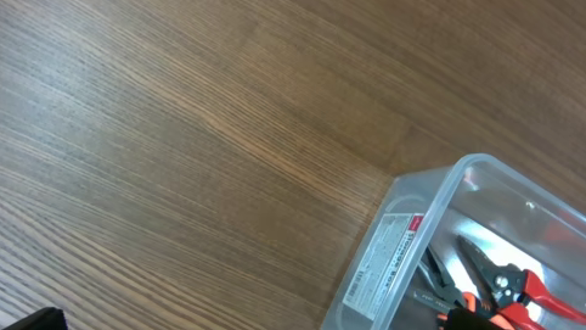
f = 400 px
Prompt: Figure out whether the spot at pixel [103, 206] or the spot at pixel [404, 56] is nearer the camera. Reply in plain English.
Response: Comparing the spot at pixel [404, 56] and the spot at pixel [103, 206], the smaller distance from the camera belongs to the spot at pixel [103, 206].

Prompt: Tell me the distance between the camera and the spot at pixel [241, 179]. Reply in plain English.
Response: The distance between the camera and the spot at pixel [241, 179] comes out to 32.5 cm.

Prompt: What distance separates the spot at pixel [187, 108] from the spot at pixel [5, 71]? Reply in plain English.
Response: In the real scene, the spot at pixel [187, 108] and the spot at pixel [5, 71] are separated by 13.8 cm, point to point.

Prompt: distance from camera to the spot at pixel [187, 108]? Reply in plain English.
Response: From the lens, the spot at pixel [187, 108] is about 31.7 cm away.

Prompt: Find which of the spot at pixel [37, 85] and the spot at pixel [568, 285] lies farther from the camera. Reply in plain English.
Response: Of the spot at pixel [37, 85] and the spot at pixel [568, 285], the more distant from the viewpoint is the spot at pixel [568, 285].

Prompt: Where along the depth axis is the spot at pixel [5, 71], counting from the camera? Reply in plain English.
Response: The spot at pixel [5, 71] lies at roughly 28.0 cm from the camera.

